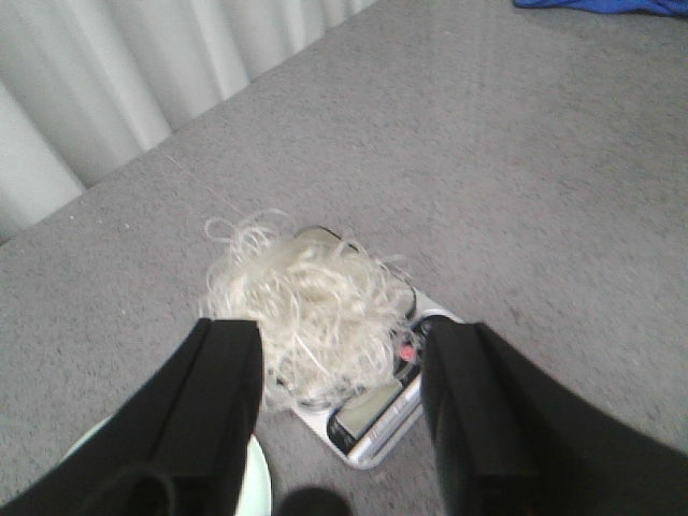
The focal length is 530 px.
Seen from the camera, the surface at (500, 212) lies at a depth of 53.8 cm.
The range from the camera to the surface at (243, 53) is 73.3 cm.
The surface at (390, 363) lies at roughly 39.8 cm from the camera.
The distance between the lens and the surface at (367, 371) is 39.0 cm.
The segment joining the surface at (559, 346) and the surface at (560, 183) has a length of 19.1 cm.
